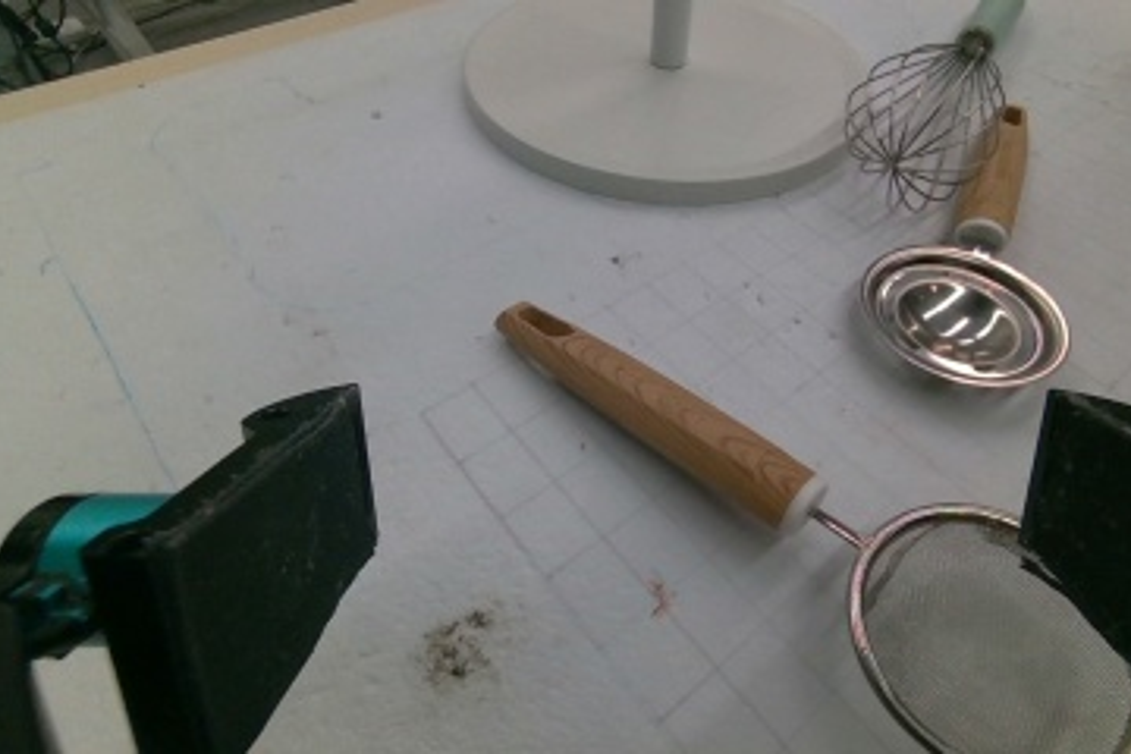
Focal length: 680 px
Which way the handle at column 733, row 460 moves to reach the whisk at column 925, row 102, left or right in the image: right.
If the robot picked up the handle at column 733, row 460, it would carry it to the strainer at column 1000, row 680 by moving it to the right in the frame.
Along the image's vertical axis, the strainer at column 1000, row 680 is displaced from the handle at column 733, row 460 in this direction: down.
